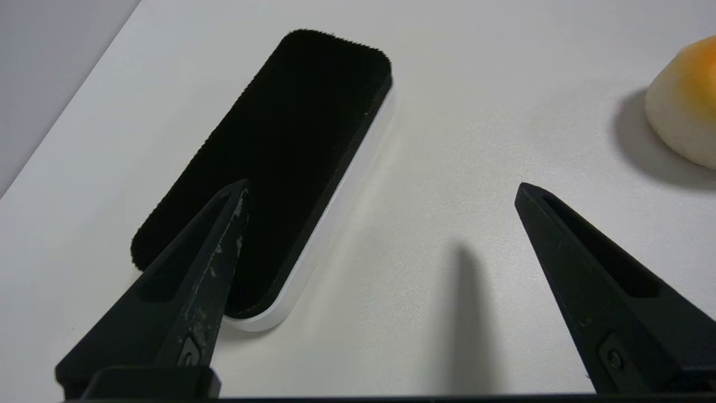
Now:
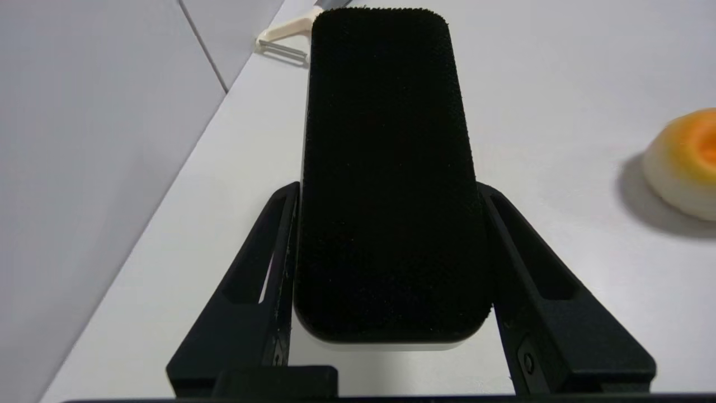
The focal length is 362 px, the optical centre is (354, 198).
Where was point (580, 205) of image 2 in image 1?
[569, 149]
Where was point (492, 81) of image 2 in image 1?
[474, 1]
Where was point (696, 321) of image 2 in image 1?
[692, 282]
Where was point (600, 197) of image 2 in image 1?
[593, 139]
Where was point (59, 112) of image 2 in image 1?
out of view
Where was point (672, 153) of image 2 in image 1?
[688, 83]
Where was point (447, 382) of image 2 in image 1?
[405, 358]
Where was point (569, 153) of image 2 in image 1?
[559, 87]
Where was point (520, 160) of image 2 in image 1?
[502, 95]
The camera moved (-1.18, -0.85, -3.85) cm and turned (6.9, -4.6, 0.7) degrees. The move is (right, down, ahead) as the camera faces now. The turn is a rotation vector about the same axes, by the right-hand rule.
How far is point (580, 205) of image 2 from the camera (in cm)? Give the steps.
In image 1: (569, 149)
Lens distortion: small
Without the rotation = (569, 149) rotated by (-6.9, 4.6, -0.7) degrees = (608, 189)
Shift in x = 608 - 580 = 28 px
Pixels from centre = 608 - 354 = 254 px
Depth = (focal length * move right - pixels from centre * move ahead) / shift = (362 * (-1.18) - 254 * (-3.85)) / 28 = (-427.16 - (-977.9)) / 28 = 550.74 / 28 = 19.7 cm
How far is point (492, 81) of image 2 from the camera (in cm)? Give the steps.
In image 1: (474, 1)
Lens distortion: small
Without the rotation = (474, 1) rotated by (-6.9, 4.6, -0.7) degrees = (497, 48)
Shift in y = 48 - 81 = -33 px
Pixels from centre = 48 - 198 = -150 px
Depth = (focal length * move down - pixels from centre * move ahead) / shift = (362 * (-0.85) - (-150) * (-3.85)) / (-33) = (-307.7 - 577.5) / (-33) = -885.2 / (-33) = 26.8 cm
